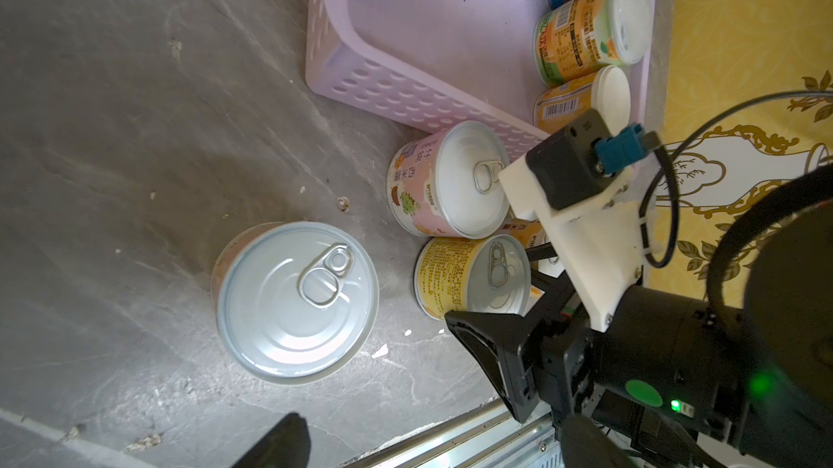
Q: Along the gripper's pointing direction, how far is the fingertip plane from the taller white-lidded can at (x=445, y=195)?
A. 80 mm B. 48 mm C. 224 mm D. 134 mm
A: D.
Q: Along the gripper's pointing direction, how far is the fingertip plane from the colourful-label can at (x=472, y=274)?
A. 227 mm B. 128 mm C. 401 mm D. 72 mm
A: B.
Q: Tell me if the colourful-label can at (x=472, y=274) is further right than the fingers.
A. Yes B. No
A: A.
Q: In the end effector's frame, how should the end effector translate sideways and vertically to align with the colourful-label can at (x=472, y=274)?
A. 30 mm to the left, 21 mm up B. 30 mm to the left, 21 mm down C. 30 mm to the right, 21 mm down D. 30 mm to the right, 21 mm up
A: C.
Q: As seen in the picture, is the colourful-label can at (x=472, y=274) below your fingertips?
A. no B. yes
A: A.
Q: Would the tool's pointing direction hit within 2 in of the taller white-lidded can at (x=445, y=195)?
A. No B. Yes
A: B.
